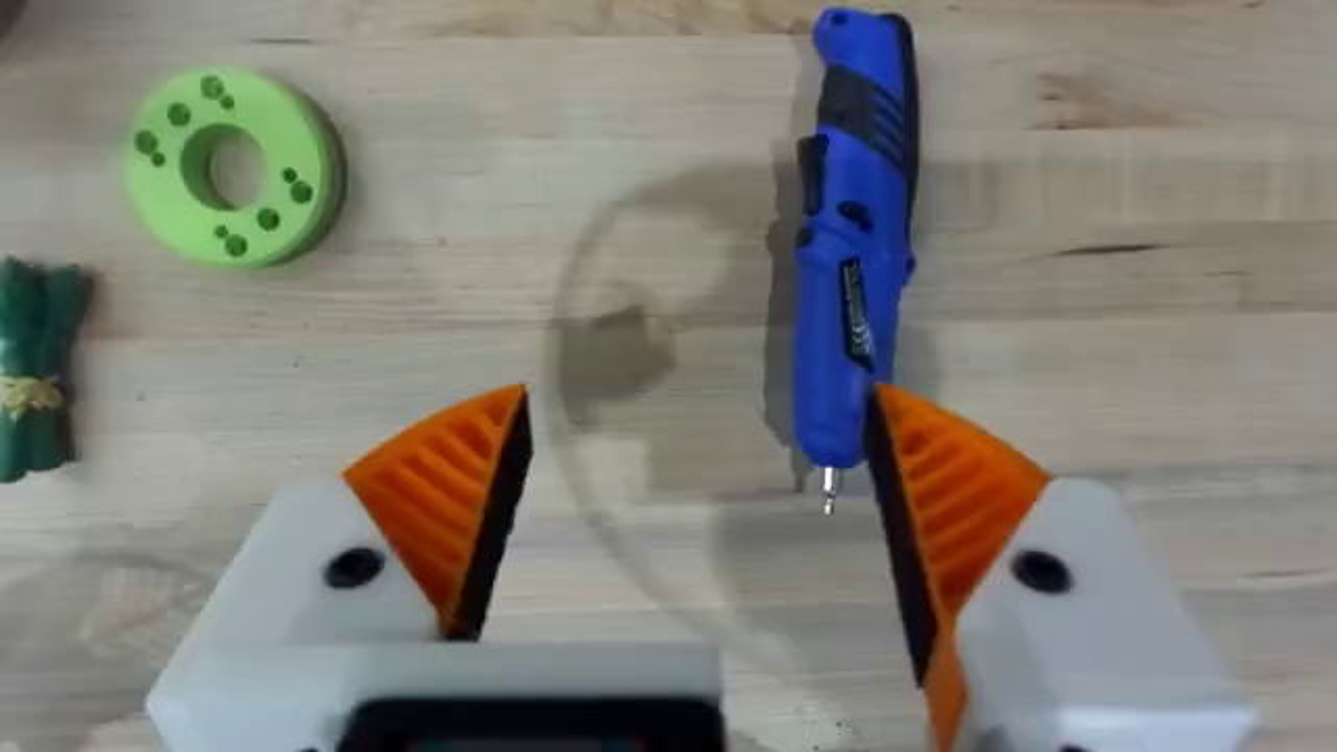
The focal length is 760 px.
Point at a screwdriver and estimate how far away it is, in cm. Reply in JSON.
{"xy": [857, 249], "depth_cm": 33.2}
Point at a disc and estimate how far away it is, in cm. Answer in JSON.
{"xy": [232, 166], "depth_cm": 35.5}
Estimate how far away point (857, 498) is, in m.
0.388
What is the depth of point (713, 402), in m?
0.379
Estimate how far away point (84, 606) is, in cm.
38.1
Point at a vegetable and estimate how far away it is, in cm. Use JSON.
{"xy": [38, 366], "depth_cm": 34.8}
